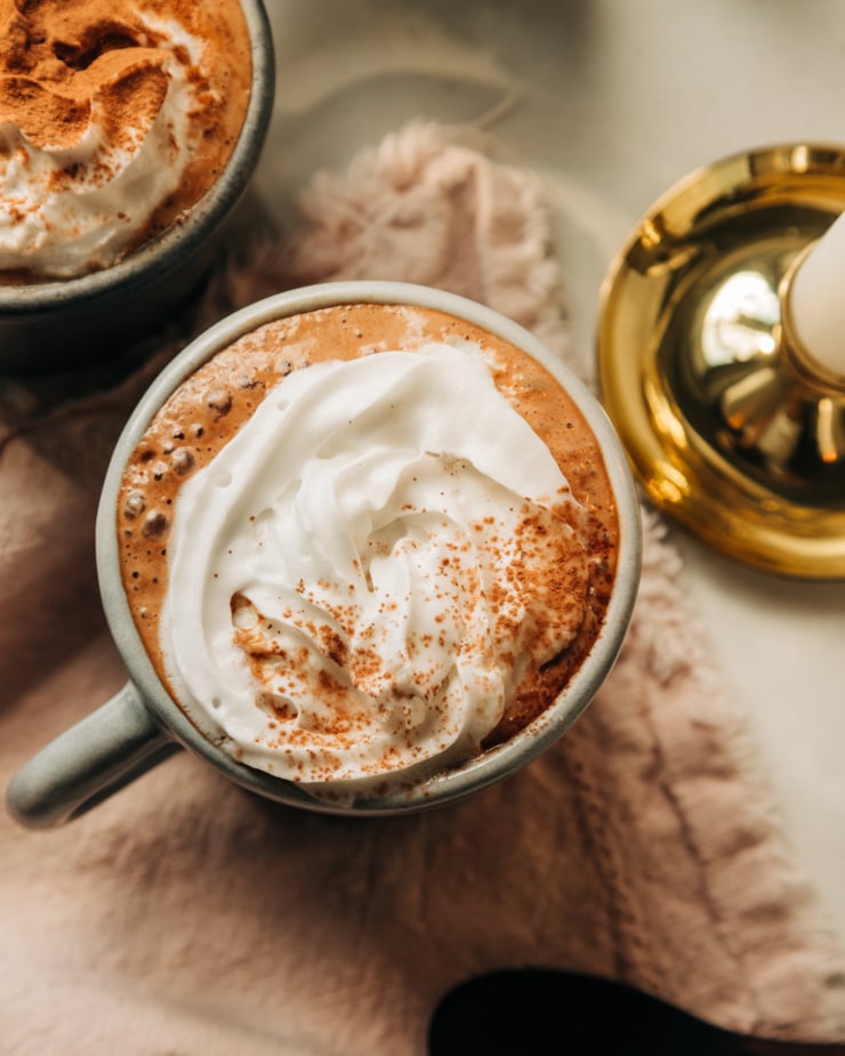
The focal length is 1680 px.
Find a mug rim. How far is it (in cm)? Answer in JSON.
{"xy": [484, 759], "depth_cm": 27.6}
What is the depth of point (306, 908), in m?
0.349
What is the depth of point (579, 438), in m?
0.288
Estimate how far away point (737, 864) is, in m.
0.349
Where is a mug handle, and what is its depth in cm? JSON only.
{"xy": [88, 762], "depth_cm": 28.6}
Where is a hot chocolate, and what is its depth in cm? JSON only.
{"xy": [367, 543], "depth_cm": 27.7}
